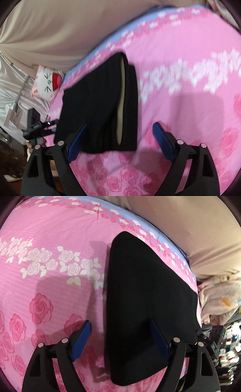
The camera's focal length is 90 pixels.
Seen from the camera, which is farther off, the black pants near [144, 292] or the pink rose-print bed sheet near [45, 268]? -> black pants
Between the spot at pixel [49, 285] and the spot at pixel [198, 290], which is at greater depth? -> spot at pixel [198, 290]
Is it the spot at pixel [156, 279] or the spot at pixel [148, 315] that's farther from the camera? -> spot at pixel [156, 279]
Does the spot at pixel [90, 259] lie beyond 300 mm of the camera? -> No
